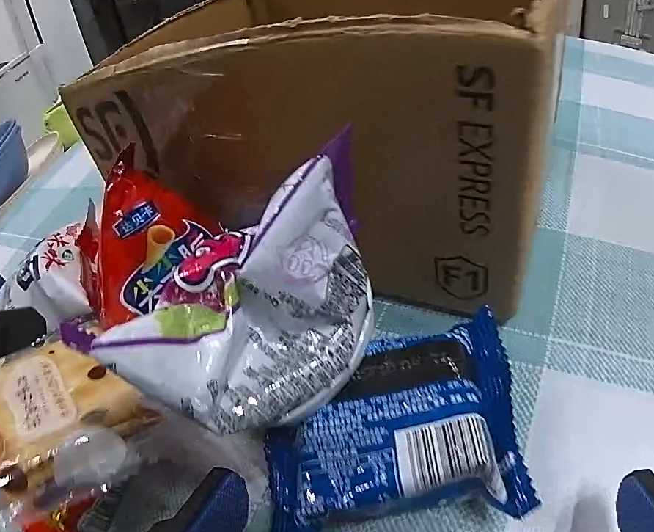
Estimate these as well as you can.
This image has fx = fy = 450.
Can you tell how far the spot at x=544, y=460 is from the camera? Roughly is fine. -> roughly 12 cm
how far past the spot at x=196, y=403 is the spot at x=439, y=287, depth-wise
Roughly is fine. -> roughly 6 cm
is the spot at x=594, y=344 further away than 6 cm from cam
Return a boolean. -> true
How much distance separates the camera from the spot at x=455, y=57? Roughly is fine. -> roughly 10 cm
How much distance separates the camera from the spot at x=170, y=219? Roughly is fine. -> roughly 16 cm
